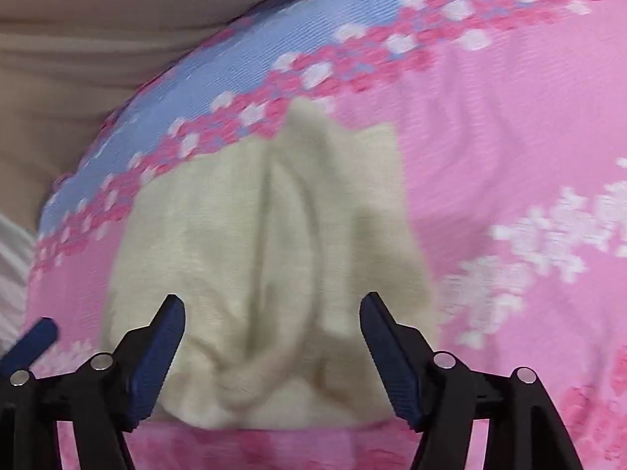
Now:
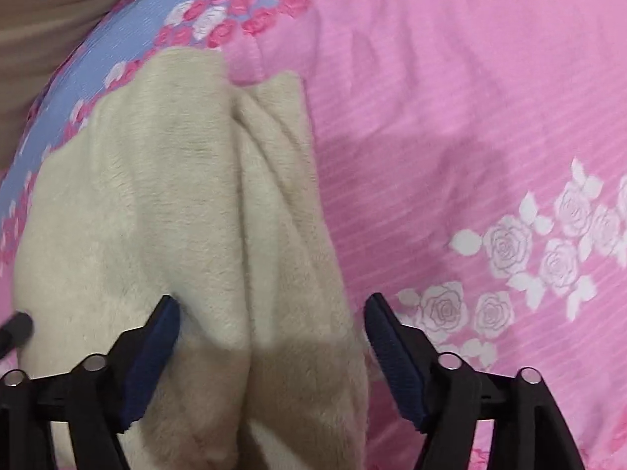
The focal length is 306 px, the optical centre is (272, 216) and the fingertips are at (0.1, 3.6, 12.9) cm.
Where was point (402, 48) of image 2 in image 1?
[460, 114]
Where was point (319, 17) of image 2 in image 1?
[406, 85]
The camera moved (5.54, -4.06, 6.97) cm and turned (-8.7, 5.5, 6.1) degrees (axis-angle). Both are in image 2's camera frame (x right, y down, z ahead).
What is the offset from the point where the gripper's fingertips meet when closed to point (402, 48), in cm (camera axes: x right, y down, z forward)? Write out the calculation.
In image 1: (460, 114)
Lens distortion: too large to triangulate
Depth by eye ≈ 13.7 cm
Right of the camera ≈ 7.0 cm
Down from the camera ≈ -9.1 cm
Offset = (right, down, depth) - fingertips = (7.0, -9.1, 13.7) - (0.1, 3.6, 12.9) = (6.9, -12.7, 0.8) cm
Between the fingers? no
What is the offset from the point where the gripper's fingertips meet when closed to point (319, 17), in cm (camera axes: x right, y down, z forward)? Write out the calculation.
In image 1: (406, 85)
Lens distortion: too large to triangulate
Depth by eye ≈ 16.8 cm
Right of the camera ≈ 3.1 cm
Down from the camera ≈ -13.1 cm
Offset = (right, down, depth) - fingertips = (3.1, -13.1, 16.8) - (0.1, 3.6, 12.9) = (3.0, -16.7, 3.9) cm
Between the fingers? no
